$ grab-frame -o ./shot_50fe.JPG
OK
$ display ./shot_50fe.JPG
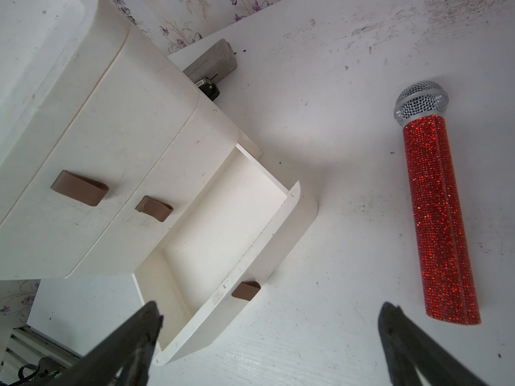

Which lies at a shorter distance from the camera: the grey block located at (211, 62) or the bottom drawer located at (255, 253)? bottom drawer
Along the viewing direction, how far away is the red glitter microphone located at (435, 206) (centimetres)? 20.3
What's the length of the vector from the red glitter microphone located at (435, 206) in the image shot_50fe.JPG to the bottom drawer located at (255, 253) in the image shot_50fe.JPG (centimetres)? 18.5
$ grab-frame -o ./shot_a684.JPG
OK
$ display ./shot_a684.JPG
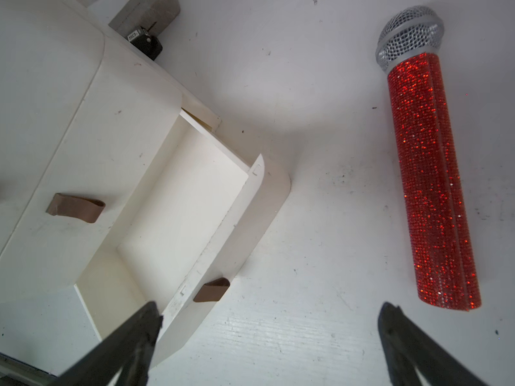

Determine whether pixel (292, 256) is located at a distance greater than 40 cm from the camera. No
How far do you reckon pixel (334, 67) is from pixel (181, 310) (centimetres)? 28.8
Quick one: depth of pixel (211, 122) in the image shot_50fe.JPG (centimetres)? 25.4
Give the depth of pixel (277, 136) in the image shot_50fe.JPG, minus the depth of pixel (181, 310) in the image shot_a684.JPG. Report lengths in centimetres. 15.7
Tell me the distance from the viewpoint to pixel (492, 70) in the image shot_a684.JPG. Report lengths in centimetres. 18.3
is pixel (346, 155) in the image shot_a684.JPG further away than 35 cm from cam No
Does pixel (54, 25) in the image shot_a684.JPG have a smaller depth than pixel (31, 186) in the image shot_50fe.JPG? Yes
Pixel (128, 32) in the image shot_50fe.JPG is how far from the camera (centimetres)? 17.3
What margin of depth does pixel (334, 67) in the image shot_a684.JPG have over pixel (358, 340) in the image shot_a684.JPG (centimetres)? 4.1
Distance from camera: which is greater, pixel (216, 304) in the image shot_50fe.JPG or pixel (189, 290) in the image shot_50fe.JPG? pixel (189, 290) in the image shot_50fe.JPG
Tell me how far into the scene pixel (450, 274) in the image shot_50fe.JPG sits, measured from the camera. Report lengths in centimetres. 18.6
